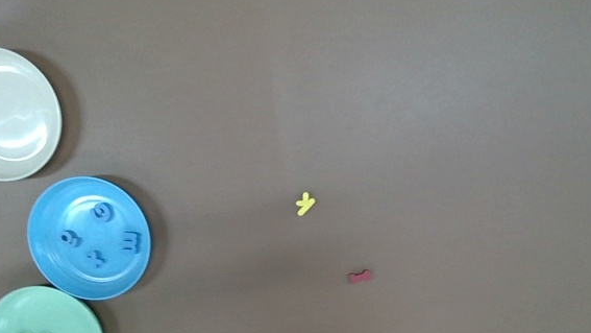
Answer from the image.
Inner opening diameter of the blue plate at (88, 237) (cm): 18.0
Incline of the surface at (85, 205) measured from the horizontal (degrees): 2
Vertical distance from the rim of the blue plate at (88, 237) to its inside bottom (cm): 1.9
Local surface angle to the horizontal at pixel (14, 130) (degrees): 2
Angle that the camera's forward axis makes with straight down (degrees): 7
